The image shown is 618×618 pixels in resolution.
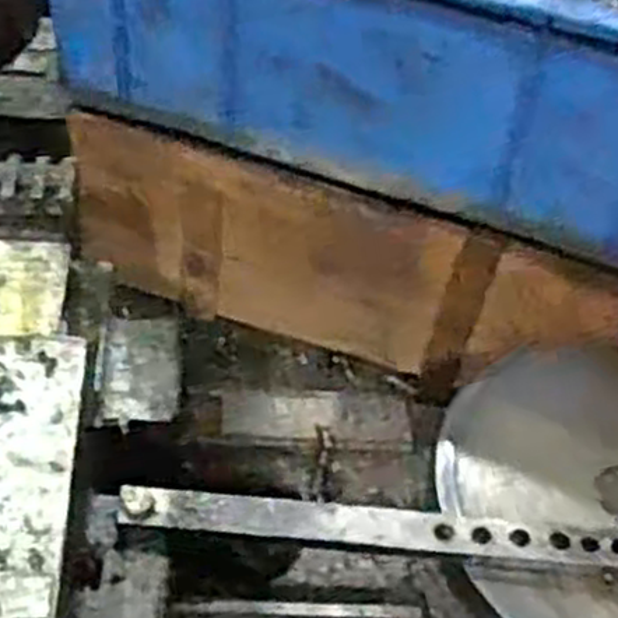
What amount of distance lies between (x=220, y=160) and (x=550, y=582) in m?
0.305

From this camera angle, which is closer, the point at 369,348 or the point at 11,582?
the point at 11,582

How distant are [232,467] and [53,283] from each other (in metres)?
0.136

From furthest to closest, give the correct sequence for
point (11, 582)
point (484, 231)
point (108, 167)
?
1. point (108, 167)
2. point (484, 231)
3. point (11, 582)

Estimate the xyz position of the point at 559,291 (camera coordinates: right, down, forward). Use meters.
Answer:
(0.148, -0.010, 0.644)

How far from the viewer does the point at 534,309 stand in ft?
2.149

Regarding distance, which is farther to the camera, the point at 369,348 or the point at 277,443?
the point at 369,348

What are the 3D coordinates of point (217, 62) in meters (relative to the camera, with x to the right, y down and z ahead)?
(-0.050, -0.133, 0.586)

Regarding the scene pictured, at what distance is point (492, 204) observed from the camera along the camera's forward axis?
0.582m

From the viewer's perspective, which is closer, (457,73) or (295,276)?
(457,73)

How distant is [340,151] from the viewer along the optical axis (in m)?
0.594

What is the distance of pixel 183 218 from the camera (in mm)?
684

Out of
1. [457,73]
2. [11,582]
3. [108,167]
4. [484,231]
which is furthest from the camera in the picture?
[108,167]

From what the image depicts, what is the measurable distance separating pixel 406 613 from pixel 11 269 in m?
0.269

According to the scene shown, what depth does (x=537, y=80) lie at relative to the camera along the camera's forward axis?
0.523 meters

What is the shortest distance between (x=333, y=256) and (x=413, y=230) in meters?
0.064

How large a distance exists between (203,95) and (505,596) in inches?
12.29

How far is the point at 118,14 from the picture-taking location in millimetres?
586

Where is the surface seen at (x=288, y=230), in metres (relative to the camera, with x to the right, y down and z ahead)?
(-0.013, -0.048, 0.664)

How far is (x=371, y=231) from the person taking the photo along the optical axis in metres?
0.641

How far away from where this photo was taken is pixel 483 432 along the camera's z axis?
55.7 centimetres

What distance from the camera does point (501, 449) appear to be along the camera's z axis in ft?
1.825

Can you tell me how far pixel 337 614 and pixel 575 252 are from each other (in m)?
0.235
